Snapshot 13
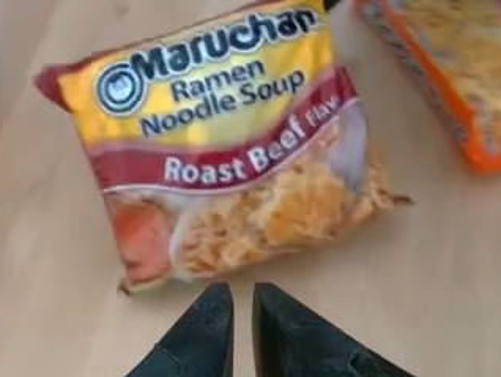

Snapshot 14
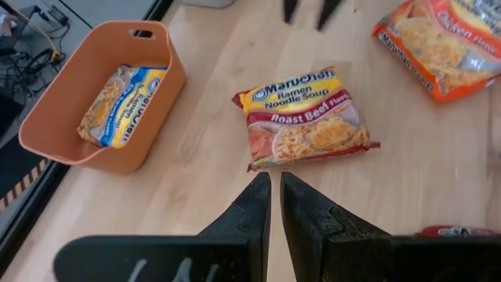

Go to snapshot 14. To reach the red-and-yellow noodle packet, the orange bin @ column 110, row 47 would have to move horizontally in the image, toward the right.
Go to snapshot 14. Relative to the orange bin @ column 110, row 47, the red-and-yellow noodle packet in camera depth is closer.
